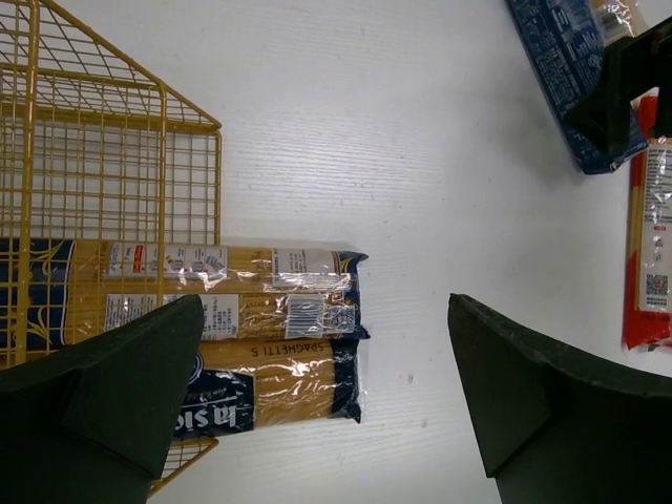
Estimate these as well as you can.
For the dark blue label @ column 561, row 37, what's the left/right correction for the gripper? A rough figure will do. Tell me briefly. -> Maybe 233 mm to the right.
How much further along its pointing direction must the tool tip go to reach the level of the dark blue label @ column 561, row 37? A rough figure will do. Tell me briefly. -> Approx. 351 mm.
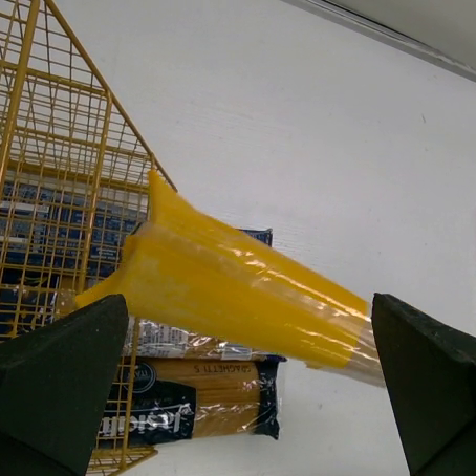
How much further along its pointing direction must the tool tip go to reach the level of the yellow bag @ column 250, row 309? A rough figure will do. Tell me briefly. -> Approx. 29 mm.
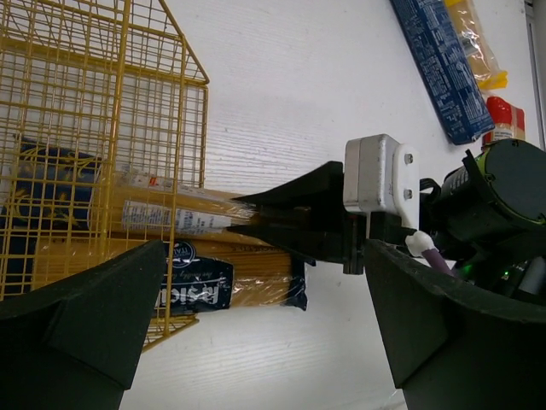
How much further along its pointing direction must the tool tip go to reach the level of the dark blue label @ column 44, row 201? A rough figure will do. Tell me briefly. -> Approx. 93 mm.
